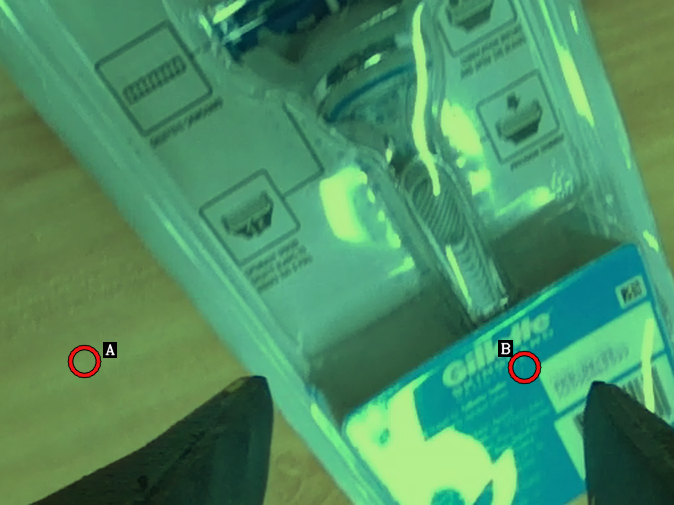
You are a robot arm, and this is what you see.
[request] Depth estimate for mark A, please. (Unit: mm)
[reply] 193 millimetres.
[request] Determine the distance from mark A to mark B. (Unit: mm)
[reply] 98 millimetres.
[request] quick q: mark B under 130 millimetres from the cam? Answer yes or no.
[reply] No.
